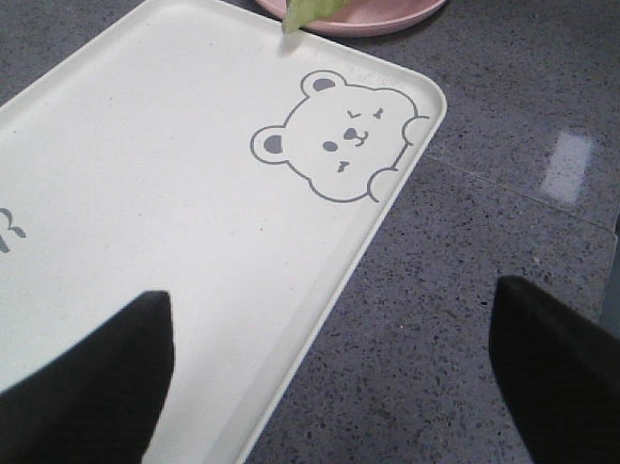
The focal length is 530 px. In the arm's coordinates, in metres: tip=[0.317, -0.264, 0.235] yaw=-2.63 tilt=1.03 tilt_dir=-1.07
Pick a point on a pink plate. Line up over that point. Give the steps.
Pink plate: at (387, 4)
Spot straight below the gripper: (313, 458)
Error right in the picture ~ 0.061 m
Error up in the picture ~ 0.357 m
Picture right, in the arm's axes = (cos(yaw), sin(yaw)) = (cos(-2.63), sin(-2.63)) = (-0.872, -0.490)
Picture up, in the arm's axes = (-sin(yaw), cos(yaw)) = (0.490, -0.872)
Move = error right * picture right + error up * picture up = 0.061 * (-0.872, -0.490) + 0.357 * (0.490, -0.872) = (0.122, -0.341) m
Target = tip + move = (0.317, -0.264) + (0.122, -0.341) = (0.439, -0.605) m
Length of the move = sqrt(0.122**2 + (-0.341)**2) = 0.362 m
Already lined up (within 0.02 m)? 0.362 >= 0.02, so no
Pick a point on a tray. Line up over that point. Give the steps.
Tray: at (217, 160)
Spot straight below the gripper: (313, 458)
Error right in the picture ~ -0.067 m
Error up in the picture ~ 0.180 m
Picture right, in the arm's axes = (cos(yaw), sin(yaw)) = (cos(-2.63), sin(-2.63)) = (-0.872, -0.490)
Picture up, in the arm's axes = (-sin(yaw), cos(yaw)) = (0.490, -0.872)
Move = error right * picture right + error up * picture up = -0.067 * (-0.872, -0.490) + 0.180 * (0.490, -0.872) = (0.147, -0.124) m
Target = tip + move = (0.317, -0.264) + (0.147, -0.124) = (0.464, -0.388) m
Length of the move = sqrt(0.147**2 + (-0.124)**2) = 0.192 m
Already lined up (within 0.02 m)? 0.192 >= 0.02, so no
